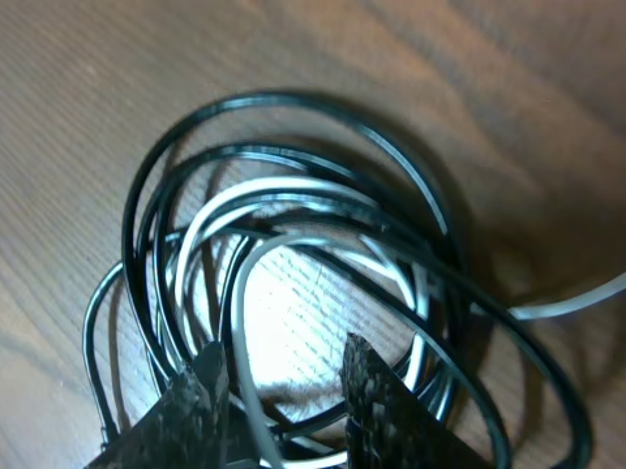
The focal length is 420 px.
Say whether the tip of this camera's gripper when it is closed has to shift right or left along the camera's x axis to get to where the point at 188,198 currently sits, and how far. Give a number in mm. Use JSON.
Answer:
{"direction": "left", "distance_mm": 39}

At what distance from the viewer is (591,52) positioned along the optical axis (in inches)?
4.56

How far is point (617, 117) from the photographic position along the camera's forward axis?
11.6 centimetres

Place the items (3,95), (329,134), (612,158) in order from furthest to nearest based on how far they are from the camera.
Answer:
1. (3,95)
2. (329,134)
3. (612,158)

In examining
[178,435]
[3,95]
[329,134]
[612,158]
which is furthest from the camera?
[3,95]

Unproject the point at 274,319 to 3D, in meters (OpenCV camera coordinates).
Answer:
(-0.014, 0.031, 0.155)

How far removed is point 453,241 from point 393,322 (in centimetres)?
3.3

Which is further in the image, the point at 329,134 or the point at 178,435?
the point at 329,134

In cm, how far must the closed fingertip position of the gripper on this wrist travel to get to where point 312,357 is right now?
5.9

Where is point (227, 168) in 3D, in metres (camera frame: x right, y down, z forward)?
(-0.031, -0.024, 0.153)

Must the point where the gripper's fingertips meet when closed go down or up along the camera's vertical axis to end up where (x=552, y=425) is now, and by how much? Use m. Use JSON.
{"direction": "down", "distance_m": 0.022}

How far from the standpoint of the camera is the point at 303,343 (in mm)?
152

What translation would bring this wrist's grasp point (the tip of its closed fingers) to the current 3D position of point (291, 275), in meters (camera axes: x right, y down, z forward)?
(0.001, -0.020, 0.056)

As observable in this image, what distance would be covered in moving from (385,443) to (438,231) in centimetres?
7.4

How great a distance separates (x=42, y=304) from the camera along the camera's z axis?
193 mm

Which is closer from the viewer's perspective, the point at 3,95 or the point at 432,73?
the point at 432,73

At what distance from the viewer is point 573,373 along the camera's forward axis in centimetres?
12.7

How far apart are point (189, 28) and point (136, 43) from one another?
25mm

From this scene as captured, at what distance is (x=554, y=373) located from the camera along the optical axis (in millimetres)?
118

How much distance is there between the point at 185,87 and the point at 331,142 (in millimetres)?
61

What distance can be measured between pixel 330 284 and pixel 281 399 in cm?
5.0

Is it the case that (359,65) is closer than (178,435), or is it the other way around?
(178,435)

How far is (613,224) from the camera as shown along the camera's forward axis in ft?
0.391

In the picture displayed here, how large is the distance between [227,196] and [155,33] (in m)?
0.070

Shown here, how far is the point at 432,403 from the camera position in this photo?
0.440ft

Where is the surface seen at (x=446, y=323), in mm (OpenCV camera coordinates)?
(40, 27, 132)

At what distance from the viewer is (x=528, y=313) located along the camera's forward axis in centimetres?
12.8
